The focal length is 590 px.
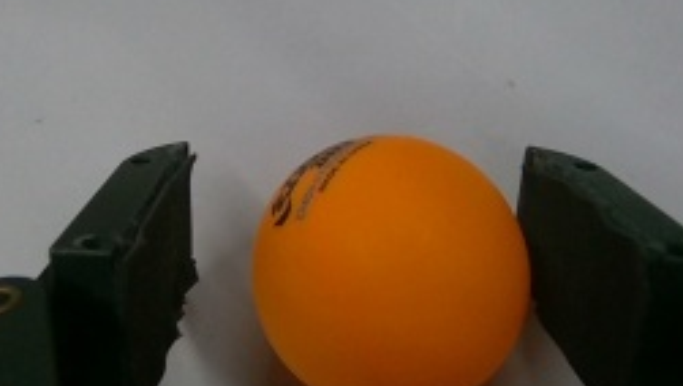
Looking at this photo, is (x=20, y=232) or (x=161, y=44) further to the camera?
(x=161, y=44)

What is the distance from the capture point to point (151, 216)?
7.2cm

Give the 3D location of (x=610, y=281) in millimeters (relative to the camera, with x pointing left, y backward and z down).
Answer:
(-32, -74, 10)

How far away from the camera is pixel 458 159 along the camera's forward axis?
8.7 centimetres

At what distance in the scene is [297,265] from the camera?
0.255 ft

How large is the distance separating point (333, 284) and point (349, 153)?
0.060 feet

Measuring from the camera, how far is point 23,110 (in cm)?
12.8

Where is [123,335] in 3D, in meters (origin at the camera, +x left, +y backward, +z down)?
(0.024, -0.064, 0.016)

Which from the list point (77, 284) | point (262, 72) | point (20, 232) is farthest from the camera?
point (262, 72)

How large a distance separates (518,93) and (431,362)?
0.245 feet

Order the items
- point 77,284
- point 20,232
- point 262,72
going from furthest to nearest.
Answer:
point 262,72, point 20,232, point 77,284

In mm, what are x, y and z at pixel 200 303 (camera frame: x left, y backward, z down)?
(26, -109, 20)

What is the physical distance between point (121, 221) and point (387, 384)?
0.129ft

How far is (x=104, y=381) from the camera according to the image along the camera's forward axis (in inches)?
2.61

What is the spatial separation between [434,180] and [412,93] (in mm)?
56

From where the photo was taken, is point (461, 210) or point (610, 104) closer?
point (461, 210)

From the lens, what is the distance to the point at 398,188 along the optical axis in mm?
78

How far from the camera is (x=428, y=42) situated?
139 mm

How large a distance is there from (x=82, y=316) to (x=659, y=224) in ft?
0.22

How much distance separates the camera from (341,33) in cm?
14.0

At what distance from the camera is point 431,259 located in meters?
0.07

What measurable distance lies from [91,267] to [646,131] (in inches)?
4.47

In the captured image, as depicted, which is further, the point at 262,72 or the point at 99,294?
the point at 262,72
